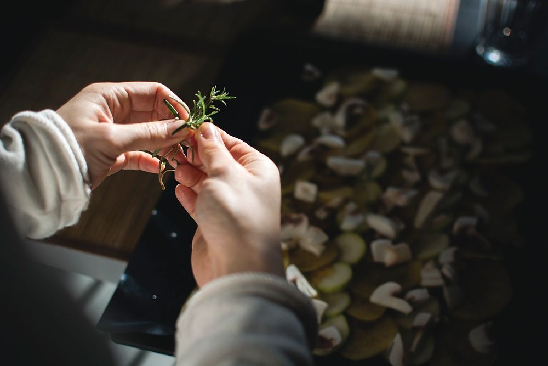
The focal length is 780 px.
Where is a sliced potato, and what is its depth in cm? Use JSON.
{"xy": [369, 338], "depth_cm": 67.0}
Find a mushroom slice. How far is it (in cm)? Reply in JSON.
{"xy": [389, 298], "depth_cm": 69.3}
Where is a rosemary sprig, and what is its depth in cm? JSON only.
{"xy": [190, 123], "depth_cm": 56.0}
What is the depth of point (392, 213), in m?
0.758
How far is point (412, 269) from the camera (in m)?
0.720
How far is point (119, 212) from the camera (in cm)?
76.8
